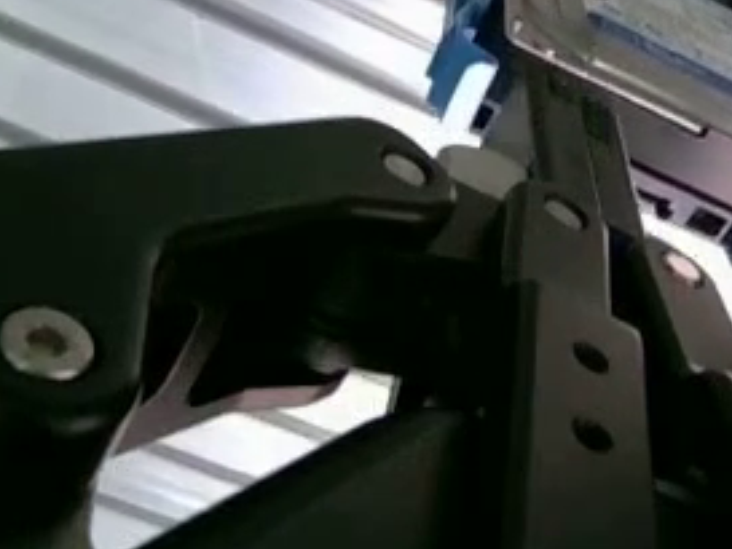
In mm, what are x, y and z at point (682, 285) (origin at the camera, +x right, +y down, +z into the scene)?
(38, 1, 124)

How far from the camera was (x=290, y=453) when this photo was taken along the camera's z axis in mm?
470

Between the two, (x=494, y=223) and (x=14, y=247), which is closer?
(x=14, y=247)

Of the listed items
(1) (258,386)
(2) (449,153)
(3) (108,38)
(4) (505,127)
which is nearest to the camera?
(1) (258,386)

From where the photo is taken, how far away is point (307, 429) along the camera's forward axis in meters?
0.462

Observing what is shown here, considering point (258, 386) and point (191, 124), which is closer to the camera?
point (258, 386)

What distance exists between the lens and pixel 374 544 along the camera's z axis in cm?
7.6

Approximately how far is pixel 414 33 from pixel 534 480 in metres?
0.305

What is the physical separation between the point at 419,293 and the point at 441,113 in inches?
3.71

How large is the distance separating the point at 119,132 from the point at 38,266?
1.073 feet

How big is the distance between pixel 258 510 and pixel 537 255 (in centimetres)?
4.7

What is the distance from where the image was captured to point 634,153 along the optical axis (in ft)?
0.703

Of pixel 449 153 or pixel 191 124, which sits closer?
pixel 449 153

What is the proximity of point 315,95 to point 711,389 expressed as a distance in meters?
0.296

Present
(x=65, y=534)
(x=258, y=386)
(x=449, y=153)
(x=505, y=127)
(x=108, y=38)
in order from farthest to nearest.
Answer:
(x=108, y=38) → (x=505, y=127) → (x=449, y=153) → (x=258, y=386) → (x=65, y=534)

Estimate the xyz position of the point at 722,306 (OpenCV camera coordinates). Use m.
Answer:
(0.042, 0.004, 0.123)

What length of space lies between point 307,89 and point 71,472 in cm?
31.5

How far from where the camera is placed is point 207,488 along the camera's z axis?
486mm

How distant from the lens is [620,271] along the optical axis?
126 mm

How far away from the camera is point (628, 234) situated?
0.129 meters

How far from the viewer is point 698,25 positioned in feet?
0.896

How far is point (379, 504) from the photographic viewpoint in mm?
79

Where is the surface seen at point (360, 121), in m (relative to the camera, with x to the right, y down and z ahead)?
(0.000, -0.017, 0.121)
